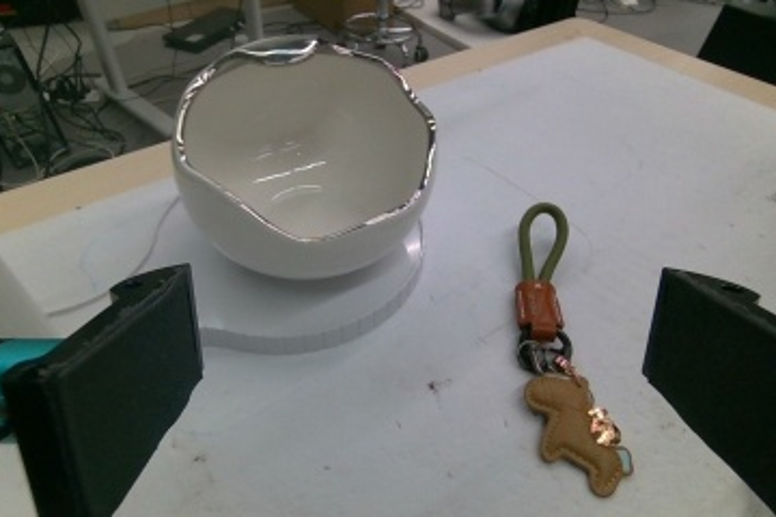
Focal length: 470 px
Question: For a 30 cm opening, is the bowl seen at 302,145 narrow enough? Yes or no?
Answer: yes

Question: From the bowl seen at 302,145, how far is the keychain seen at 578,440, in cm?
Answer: around 22.2 cm

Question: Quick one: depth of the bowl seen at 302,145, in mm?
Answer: around 292 mm

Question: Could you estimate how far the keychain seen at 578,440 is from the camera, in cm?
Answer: around 21.4 cm

